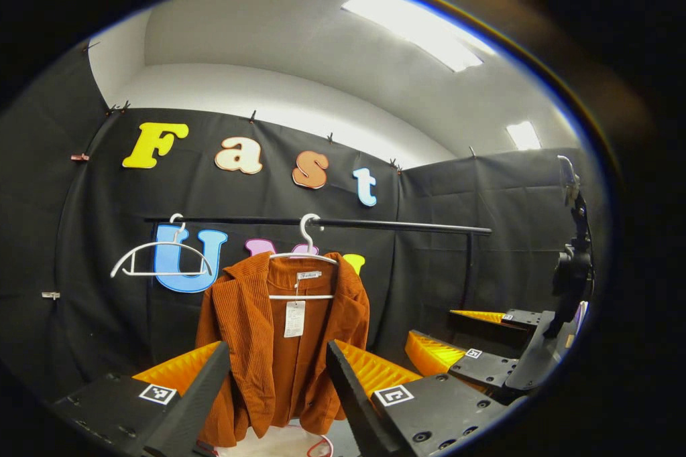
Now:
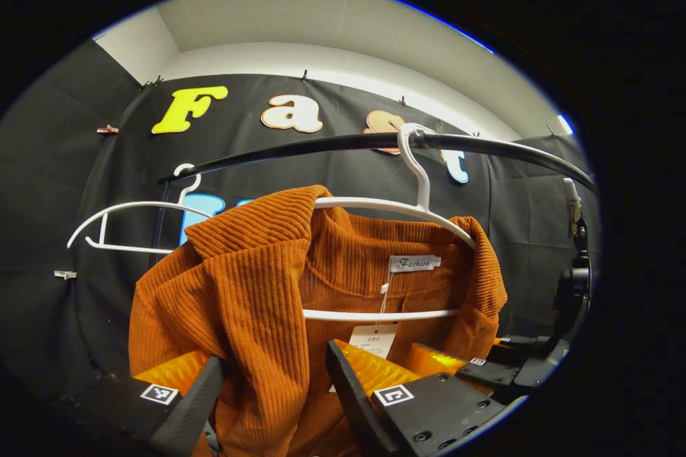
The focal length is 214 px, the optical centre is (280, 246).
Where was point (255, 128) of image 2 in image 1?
[210, 169]
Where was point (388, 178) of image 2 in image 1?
[308, 208]
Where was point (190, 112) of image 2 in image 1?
[156, 149]
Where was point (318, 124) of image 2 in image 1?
[258, 166]
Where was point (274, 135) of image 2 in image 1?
[224, 175]
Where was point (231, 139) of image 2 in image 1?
[191, 178]
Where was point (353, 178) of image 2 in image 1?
[283, 208]
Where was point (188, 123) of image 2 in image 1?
[154, 160]
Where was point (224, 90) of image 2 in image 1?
[185, 128]
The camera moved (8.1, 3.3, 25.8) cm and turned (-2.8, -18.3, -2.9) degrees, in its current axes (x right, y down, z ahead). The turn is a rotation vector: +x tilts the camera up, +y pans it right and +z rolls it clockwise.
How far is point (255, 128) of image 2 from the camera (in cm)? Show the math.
Match in image 1: (210, 169)
Lens distortion: too large to triangulate
Depth by eye ≈ 67.6 cm
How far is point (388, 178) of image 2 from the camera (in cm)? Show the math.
Match in image 1: (308, 208)
Lens distortion: too large to triangulate
Depth by eye ≈ 68.5 cm
